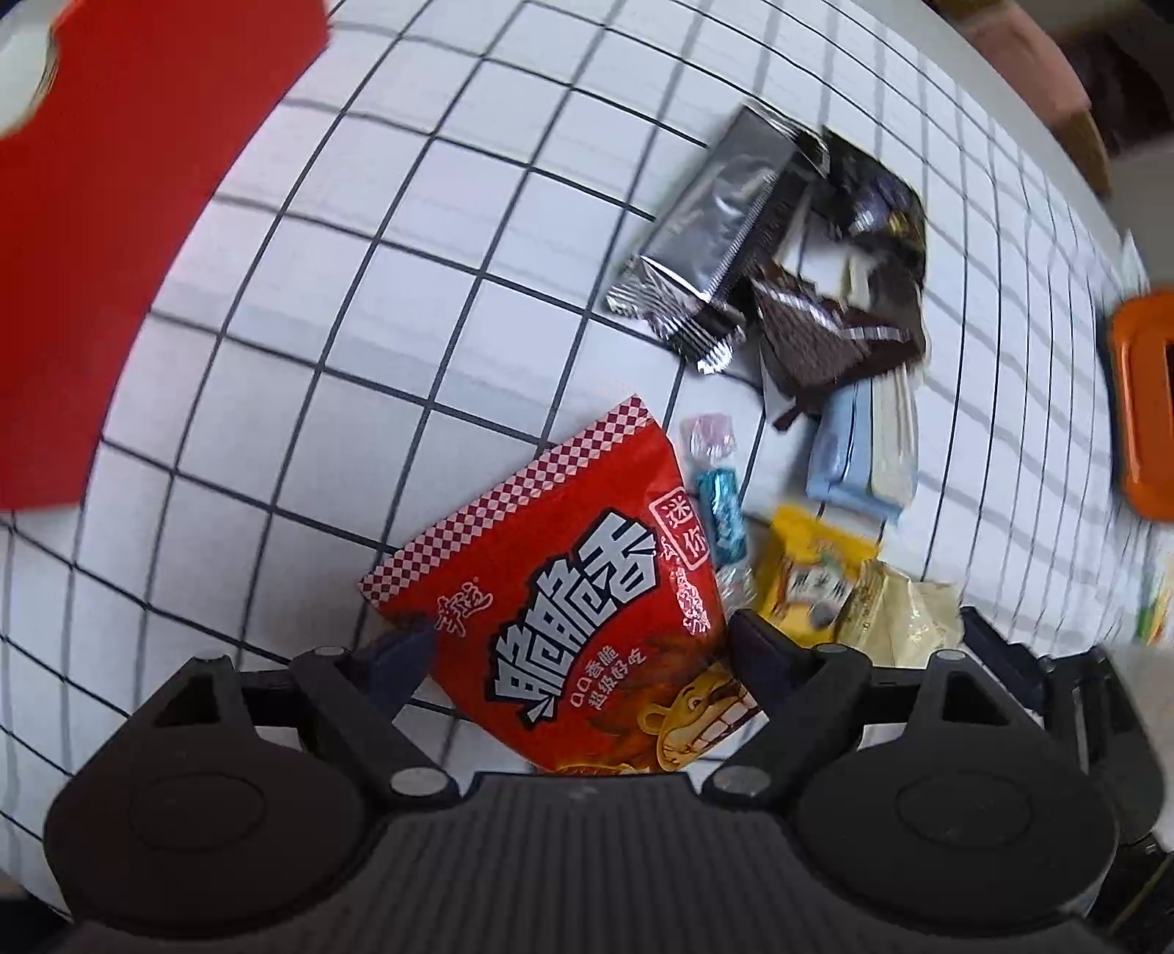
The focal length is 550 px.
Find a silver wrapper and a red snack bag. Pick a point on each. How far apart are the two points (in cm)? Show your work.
Silver wrapper: pixel (731, 213), depth ≈ 16.9 cm
Red snack bag: pixel (569, 591), depth ≈ 14.0 cm
Gap across the image ≈ 13.4 cm
Depth gap = 16.9 − 14.0 = 2.9 cm
Total distance = √(gap across the image² + depth gap²) = √(13.4² + 2.9²) = 13.7 cm
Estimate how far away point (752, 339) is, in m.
0.19
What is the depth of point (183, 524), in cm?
14.3
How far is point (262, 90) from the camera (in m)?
0.13
